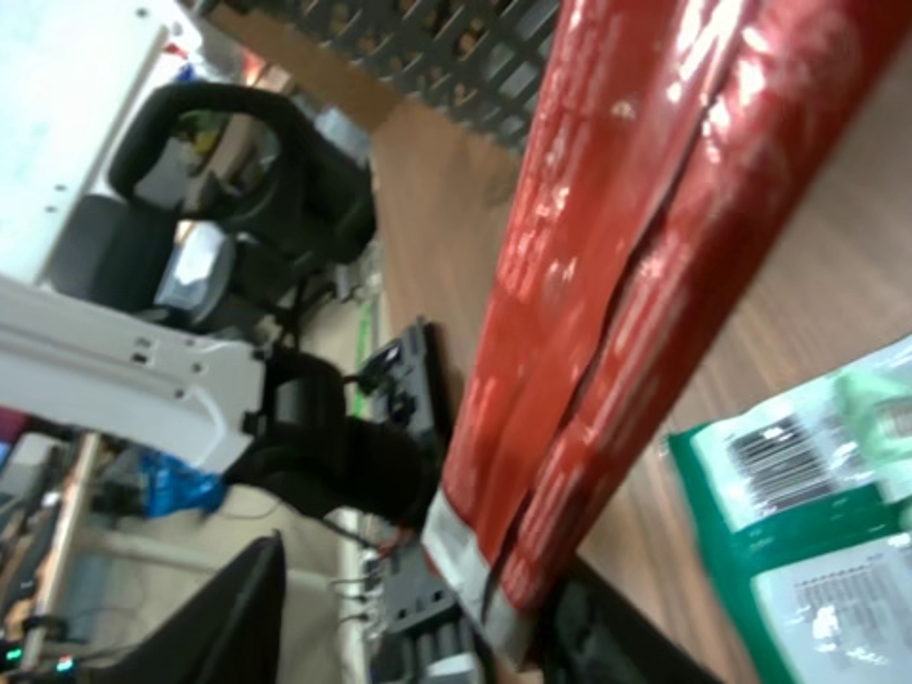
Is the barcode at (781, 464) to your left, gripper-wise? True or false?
false
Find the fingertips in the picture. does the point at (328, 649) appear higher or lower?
lower
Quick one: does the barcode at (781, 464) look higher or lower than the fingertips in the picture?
higher
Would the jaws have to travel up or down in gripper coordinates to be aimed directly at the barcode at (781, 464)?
down
